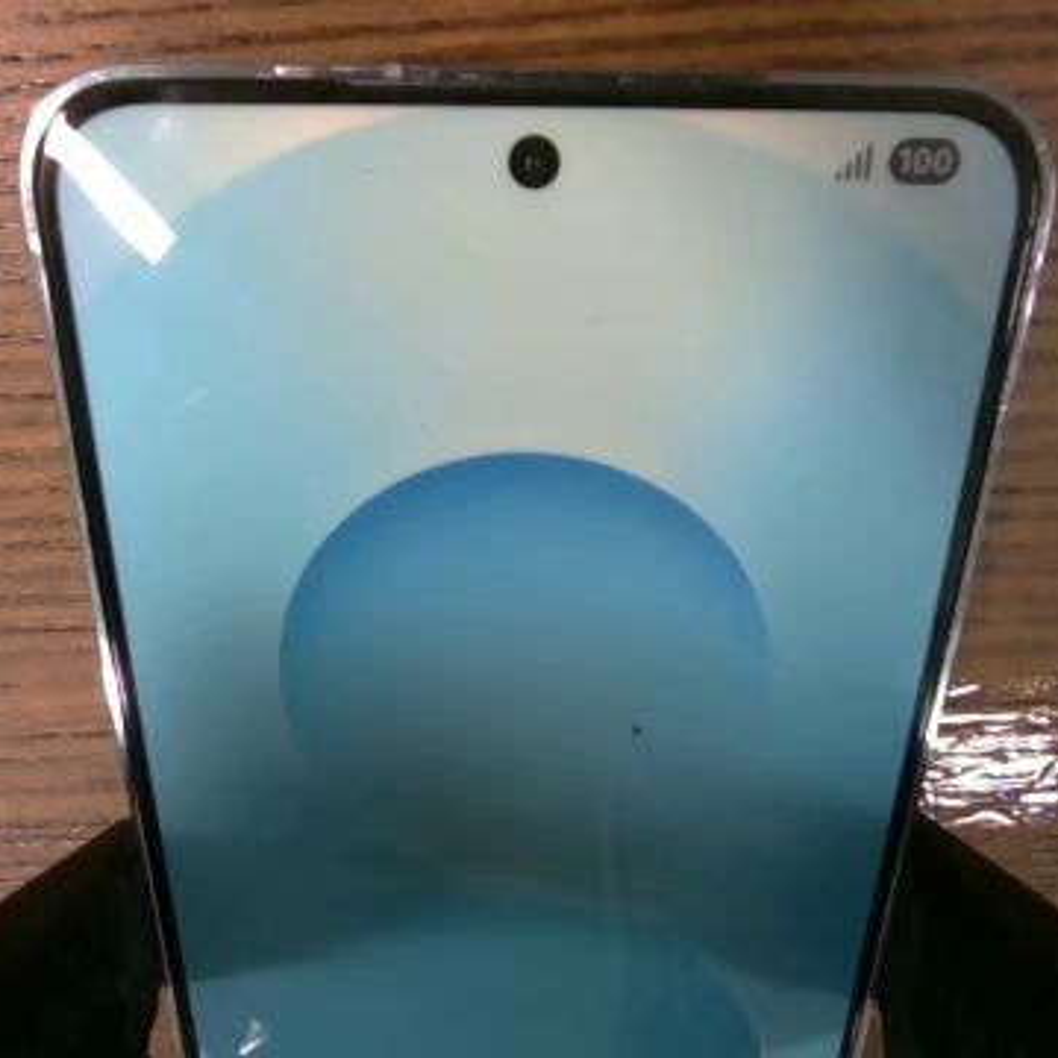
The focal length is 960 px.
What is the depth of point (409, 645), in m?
0.08
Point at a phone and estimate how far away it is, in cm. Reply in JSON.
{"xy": [536, 342], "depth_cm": 6.8}
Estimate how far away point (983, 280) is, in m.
0.07
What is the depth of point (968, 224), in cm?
6.5
